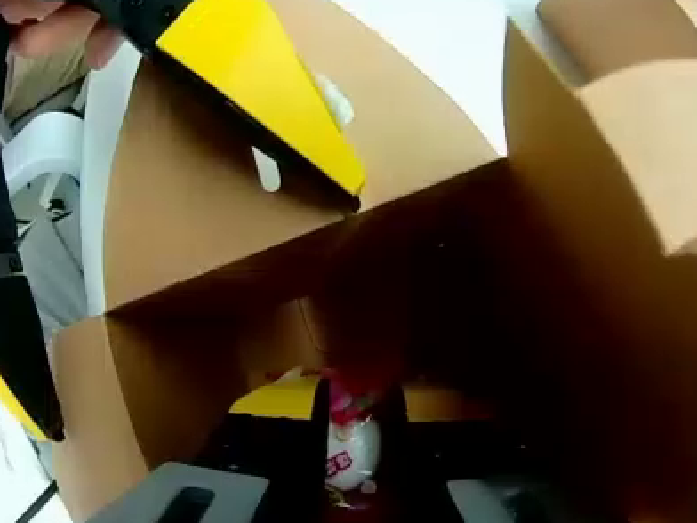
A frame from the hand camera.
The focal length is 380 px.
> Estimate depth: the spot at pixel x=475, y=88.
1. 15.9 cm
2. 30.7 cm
1
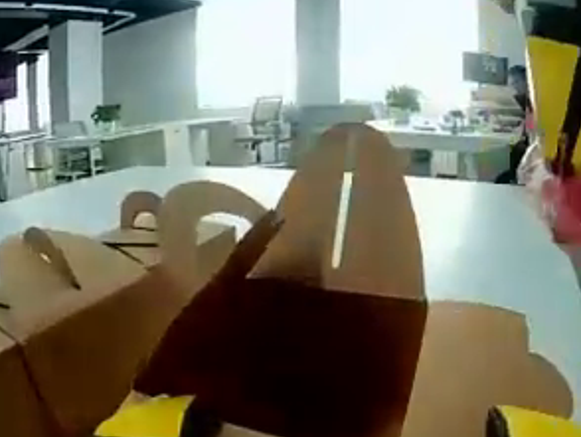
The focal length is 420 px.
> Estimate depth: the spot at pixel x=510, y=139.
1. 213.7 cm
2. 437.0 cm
1
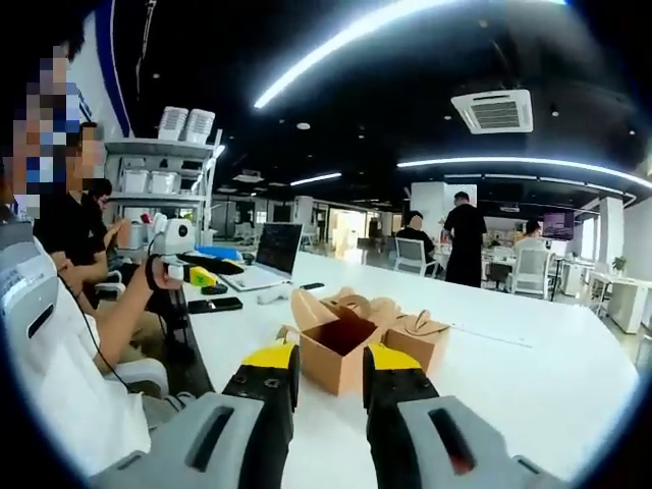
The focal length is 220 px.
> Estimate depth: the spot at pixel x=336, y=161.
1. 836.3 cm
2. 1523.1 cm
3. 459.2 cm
3
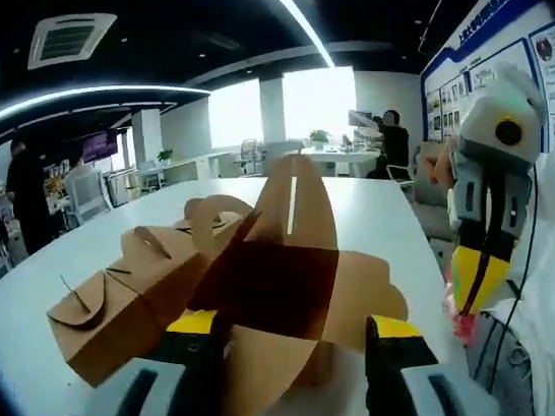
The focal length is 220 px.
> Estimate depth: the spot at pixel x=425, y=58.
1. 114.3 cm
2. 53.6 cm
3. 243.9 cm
3
